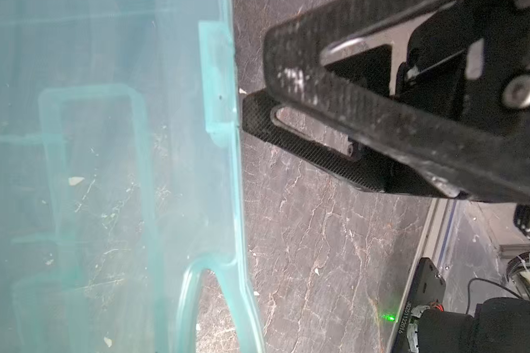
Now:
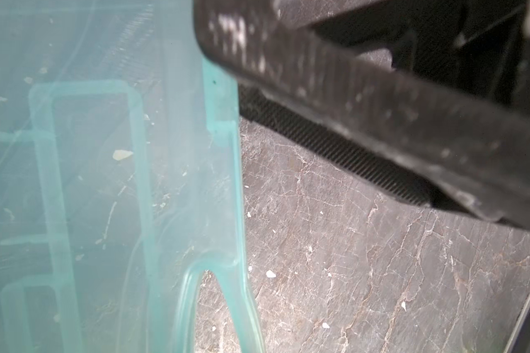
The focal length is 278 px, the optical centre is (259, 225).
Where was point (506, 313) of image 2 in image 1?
[399, 268]
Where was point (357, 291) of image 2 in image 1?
[278, 264]
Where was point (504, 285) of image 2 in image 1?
[395, 248]
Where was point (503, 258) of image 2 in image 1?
[391, 227]
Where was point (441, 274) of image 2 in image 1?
[343, 244]
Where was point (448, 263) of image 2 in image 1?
[347, 235]
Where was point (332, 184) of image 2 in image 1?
[248, 185]
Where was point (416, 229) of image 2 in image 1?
[319, 212]
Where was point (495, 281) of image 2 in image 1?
[387, 245]
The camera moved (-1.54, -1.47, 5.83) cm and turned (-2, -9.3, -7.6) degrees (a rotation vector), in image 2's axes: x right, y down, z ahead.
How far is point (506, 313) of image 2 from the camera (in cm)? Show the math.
In image 1: (399, 268)
Lens distortion: small
Corrected for the turn = (399, 268) rotated by (2, 9.3, 7.6) degrees = (453, 285)
Disparity in x = 453 - 506 = -53 px
Pixels from centre = 453 - 259 = 194 px
Depth = (focal length * move right - pixels from centre * move ahead) / disparity = (278 * (-1.54) - 194 * 5.83) / (-53) = (-428.12 - 1131.02) / (-53) = -1559.14 / (-53) = 29.4 cm
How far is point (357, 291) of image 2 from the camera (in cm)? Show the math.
In image 1: (278, 264)
Lens distortion: small
Corrected for the turn = (278, 264) rotated by (2, 9.3, 7.6) degrees = (319, 260)
Disparity in x = 319 - 357 = -38 px
Pixels from centre = 319 - 259 = 60 px
Depth = (focal length * move right - pixels from centre * move ahead) / disparity = (278 * (-1.54) - 60 * 5.83) / (-38) = (-428.12 - 349.8) / (-38) = -777.92 / (-38) = 20.5 cm
